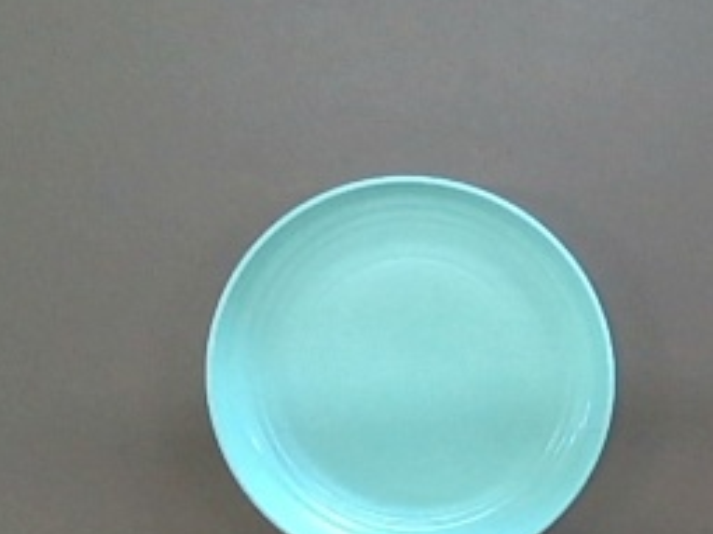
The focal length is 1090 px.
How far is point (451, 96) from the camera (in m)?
0.520
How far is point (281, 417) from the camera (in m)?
0.543
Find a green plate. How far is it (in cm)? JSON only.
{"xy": [409, 345], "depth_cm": 54.0}
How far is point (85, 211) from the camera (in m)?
0.530
